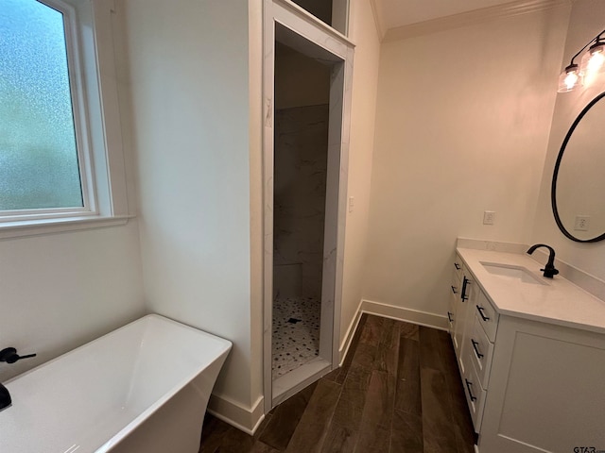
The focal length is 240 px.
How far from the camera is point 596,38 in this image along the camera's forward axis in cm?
138

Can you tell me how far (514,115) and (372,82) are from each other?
1.19 metres

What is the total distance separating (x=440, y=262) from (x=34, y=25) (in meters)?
3.20

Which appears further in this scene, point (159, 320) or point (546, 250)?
point (546, 250)

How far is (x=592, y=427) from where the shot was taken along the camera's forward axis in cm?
106

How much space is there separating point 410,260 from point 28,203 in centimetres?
281

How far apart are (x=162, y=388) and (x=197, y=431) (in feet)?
0.90

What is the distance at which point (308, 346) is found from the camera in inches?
81.1

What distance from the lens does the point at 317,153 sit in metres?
2.75

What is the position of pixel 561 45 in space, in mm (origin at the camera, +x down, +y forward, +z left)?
(-1371, 1812, -1965)

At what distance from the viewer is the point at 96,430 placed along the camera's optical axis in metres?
1.12

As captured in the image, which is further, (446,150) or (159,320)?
(446,150)

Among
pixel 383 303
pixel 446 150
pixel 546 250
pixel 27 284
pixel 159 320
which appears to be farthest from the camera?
pixel 383 303

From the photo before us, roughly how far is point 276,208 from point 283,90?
136 centimetres

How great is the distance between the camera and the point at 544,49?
6.08ft

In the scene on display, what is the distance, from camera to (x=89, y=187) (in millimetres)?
1401

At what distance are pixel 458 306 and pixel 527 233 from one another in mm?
876

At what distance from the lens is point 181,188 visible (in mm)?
1335

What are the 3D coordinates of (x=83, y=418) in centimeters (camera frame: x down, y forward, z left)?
(89, 110, 101)

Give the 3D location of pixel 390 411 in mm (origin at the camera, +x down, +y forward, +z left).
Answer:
(1170, 1515, -560)

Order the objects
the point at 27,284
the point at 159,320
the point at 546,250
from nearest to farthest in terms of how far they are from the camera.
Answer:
the point at 27,284 → the point at 159,320 → the point at 546,250

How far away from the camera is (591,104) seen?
1493 millimetres

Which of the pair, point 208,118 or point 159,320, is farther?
point 159,320
